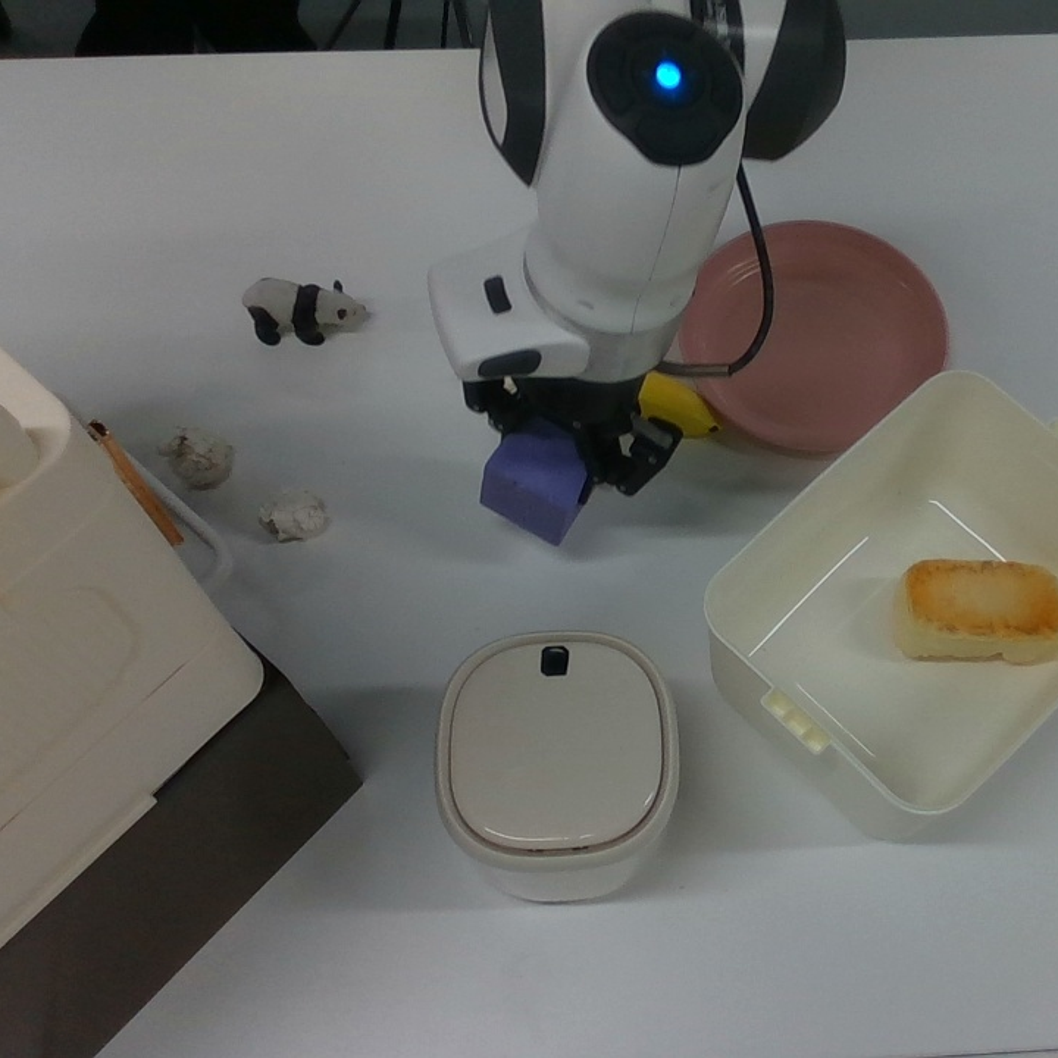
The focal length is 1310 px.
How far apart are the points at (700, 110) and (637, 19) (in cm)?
4.8
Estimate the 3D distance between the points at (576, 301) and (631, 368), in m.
0.06
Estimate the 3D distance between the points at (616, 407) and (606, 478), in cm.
10.2
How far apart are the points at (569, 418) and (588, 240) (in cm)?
15.9
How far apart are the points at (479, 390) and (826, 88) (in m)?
0.28
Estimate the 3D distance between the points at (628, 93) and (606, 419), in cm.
22.9
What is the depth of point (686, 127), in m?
0.54
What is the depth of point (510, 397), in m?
0.82
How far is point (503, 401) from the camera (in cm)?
81.3
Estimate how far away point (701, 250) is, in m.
0.60
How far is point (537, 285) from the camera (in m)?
0.64
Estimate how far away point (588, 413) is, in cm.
71.9
